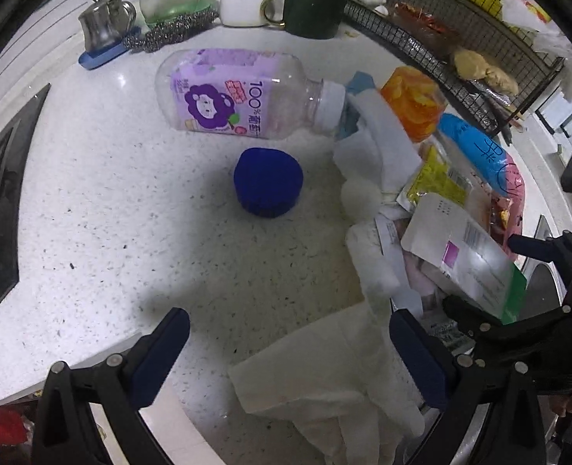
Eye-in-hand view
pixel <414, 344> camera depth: 0.08m
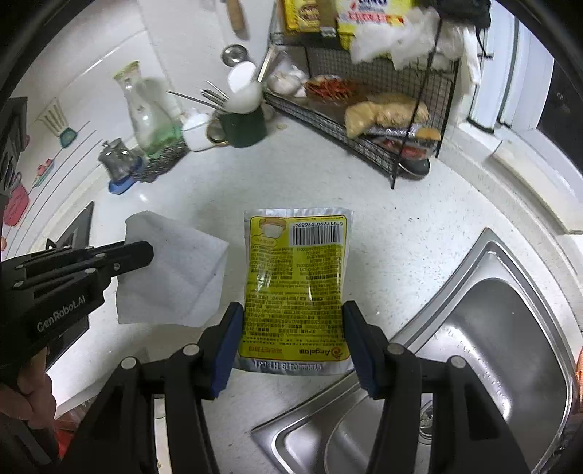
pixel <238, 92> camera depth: 0.30m
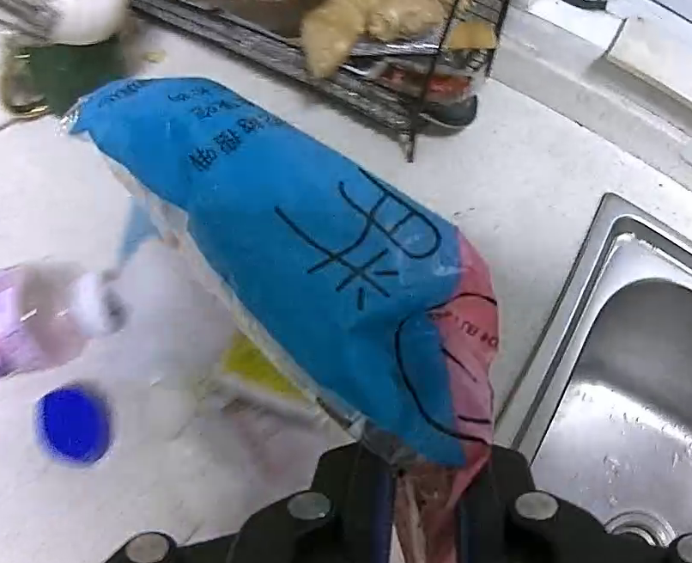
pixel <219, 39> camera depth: 0.41m
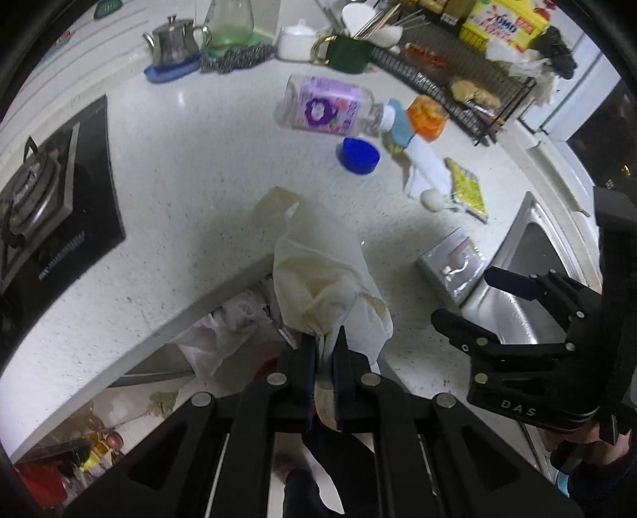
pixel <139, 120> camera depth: 0.23m
